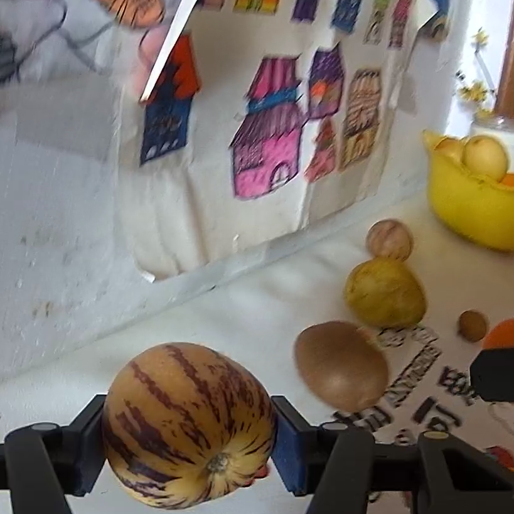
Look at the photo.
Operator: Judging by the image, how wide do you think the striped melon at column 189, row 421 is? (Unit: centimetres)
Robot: 4.7
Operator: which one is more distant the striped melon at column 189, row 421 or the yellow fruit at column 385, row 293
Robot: yellow fruit
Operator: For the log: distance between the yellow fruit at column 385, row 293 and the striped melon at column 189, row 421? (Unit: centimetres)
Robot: 26.7
